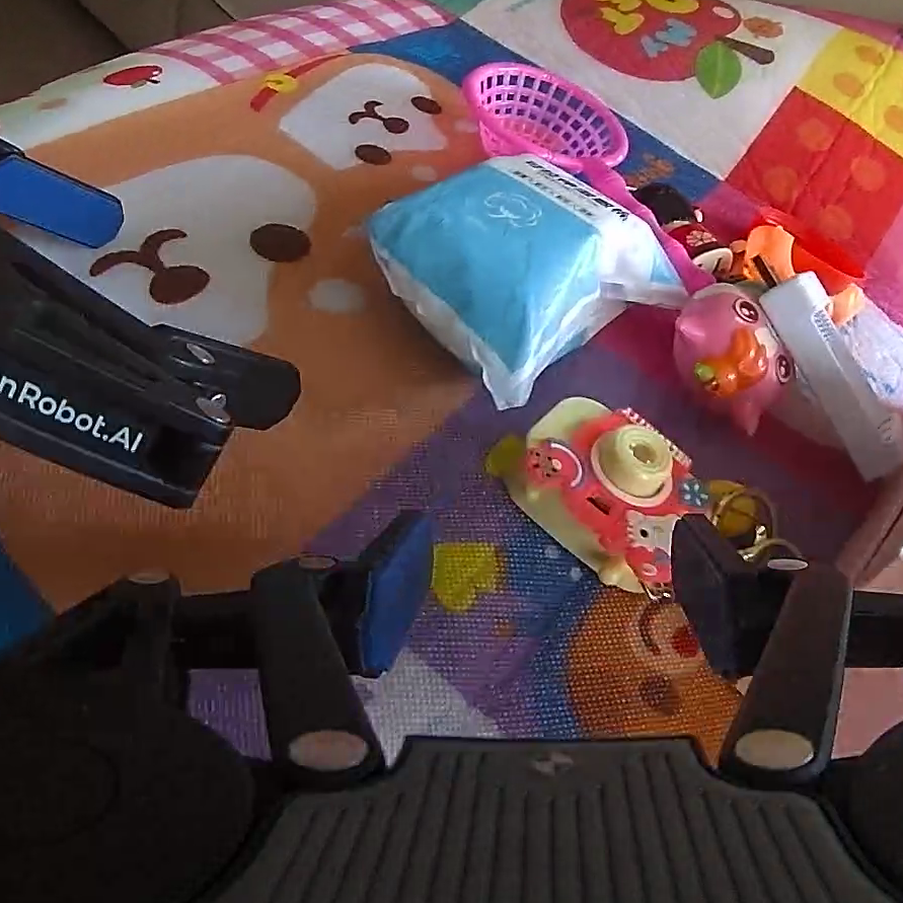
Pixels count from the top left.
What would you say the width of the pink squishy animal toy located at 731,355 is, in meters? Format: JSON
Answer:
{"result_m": 0.045}
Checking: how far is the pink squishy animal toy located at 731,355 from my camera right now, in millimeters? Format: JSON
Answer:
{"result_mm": 247}
